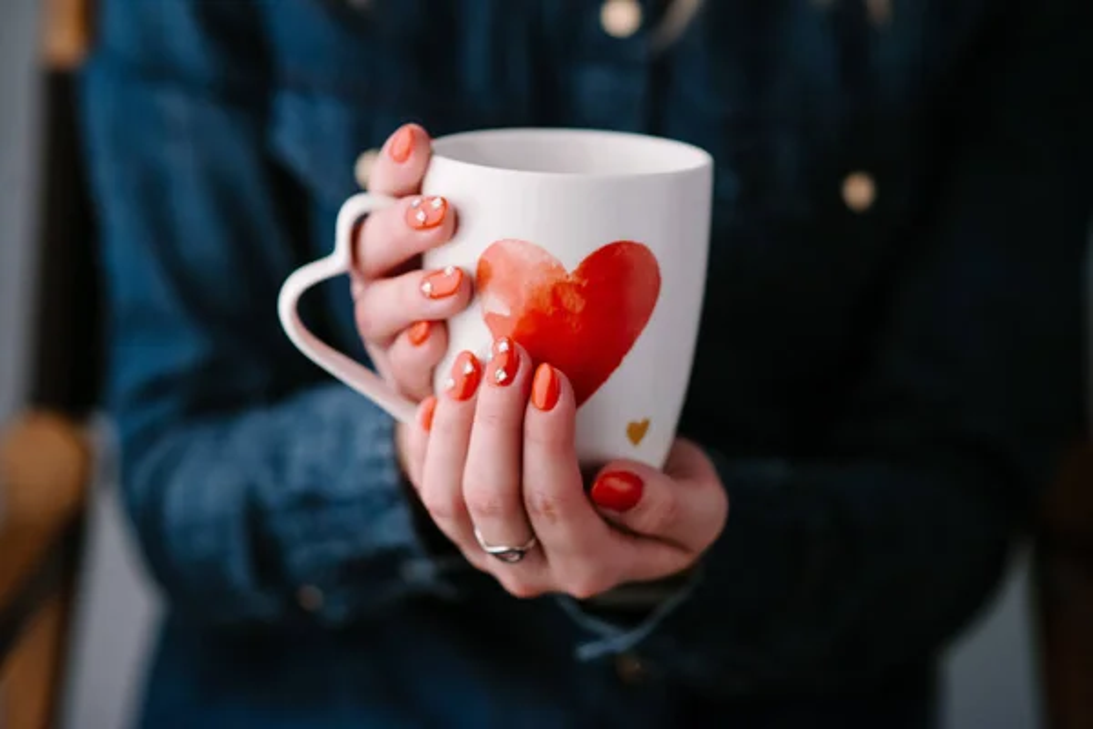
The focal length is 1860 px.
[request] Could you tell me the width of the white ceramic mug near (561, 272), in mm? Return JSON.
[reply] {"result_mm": 109}
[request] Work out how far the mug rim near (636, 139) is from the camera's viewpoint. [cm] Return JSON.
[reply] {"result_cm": 62.2}
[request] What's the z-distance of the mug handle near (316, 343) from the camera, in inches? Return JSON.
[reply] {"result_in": 22.9}
